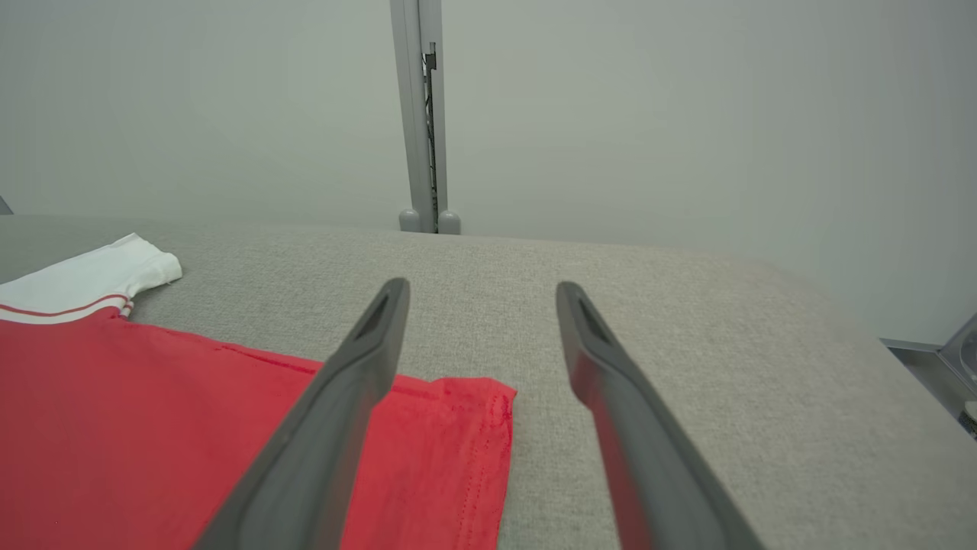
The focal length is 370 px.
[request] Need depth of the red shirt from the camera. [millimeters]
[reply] 179 mm or so.
